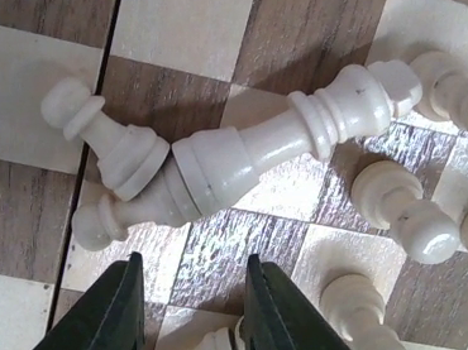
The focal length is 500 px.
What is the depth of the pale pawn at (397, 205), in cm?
11.5
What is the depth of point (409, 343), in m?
0.141
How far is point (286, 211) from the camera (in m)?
0.125
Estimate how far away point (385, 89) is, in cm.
10.6
